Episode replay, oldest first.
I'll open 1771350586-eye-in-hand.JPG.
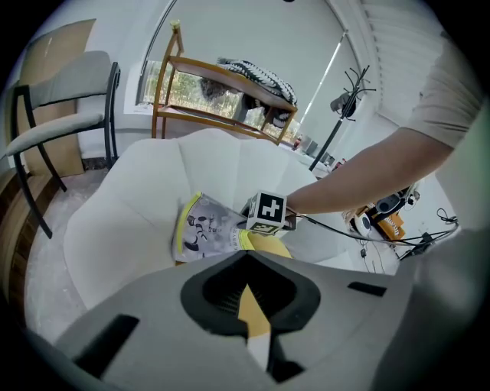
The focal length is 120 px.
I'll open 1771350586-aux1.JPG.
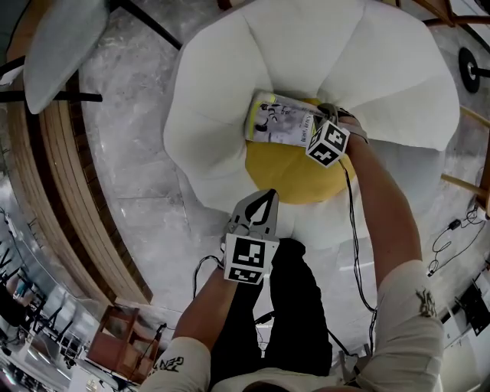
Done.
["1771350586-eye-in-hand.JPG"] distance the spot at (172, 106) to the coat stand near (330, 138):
142.7 centimeters
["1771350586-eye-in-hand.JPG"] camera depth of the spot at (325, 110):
127.7 centimeters
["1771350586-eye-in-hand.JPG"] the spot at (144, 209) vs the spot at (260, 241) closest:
the spot at (144, 209)
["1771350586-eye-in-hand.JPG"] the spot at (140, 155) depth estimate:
21.1 centimeters
